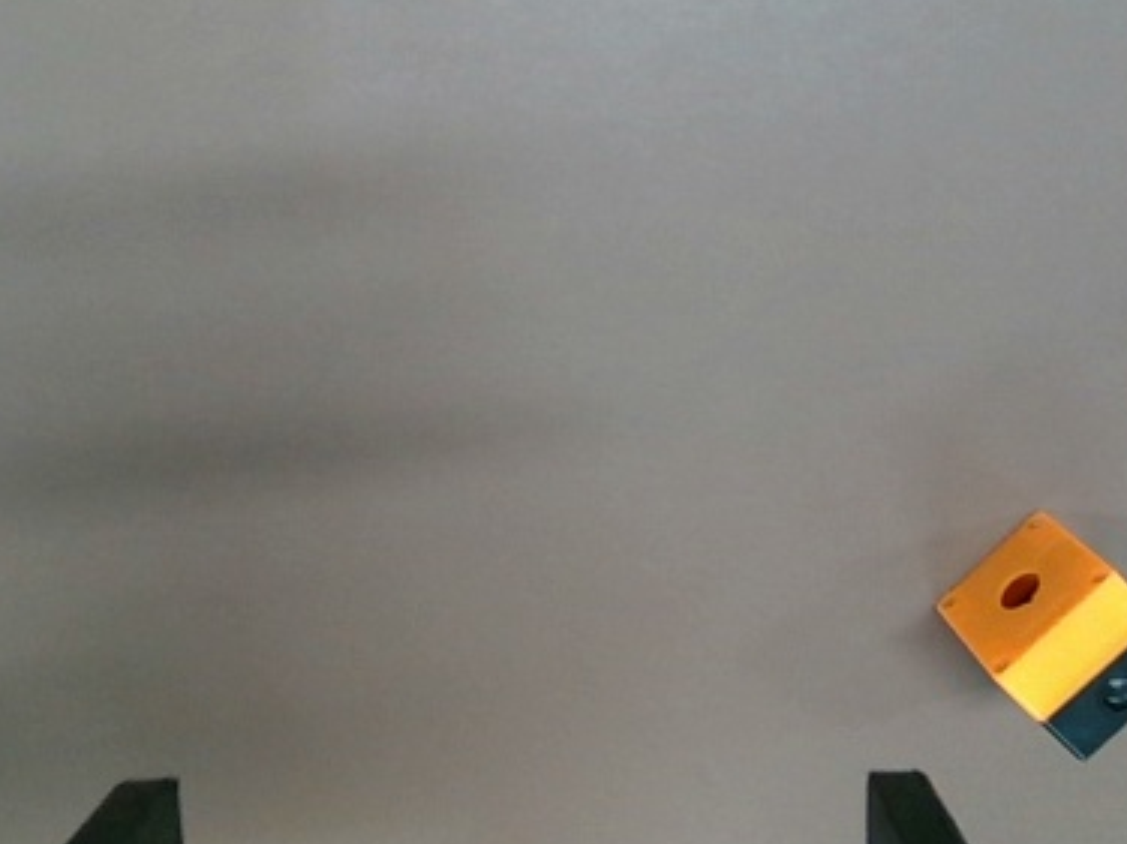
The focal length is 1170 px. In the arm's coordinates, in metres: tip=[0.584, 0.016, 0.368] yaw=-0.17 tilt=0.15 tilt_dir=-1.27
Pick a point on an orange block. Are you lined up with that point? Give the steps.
Orange block: pixel (1041, 611)
Where the gripper would land: (514, 300)
Error right in the image ≈ 0.232 m
Error up in the image ≈ -0.139 m
Image right, in the arm's axes = (cos(yaw), sin(yaw)) = (cos(-0.17), sin(-0.17)) = (0.986, -0.169)
Image up, in the arm's axes = (-sin(yaw), cos(yaw)) = (0.169, 0.986)
Move = error right * image right + error up * image up = 0.232 * (0.986, -0.169) + (-0.139) * (0.169, 0.986) = (0.205, -0.176) m
New position = tip + move = (0.584, 0.016) + (0.205, -0.176) = (0.789, -0.160) m
Distance to move = sqrt(0.205^2 + (-0.176)^2) = 0.270 m
Lined up (within 0.02 m)? 0.270 >= 0.02, so no
